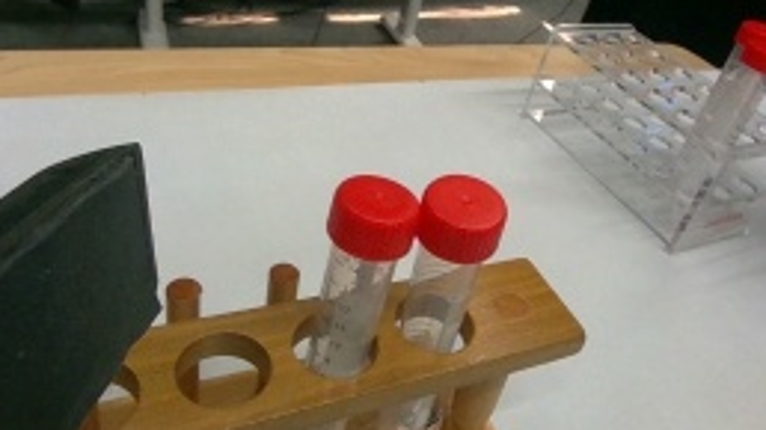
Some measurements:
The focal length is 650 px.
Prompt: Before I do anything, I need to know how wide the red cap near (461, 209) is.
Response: I'd say 0.020 meters.

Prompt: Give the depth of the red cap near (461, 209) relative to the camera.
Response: Looks like 0.152 meters.

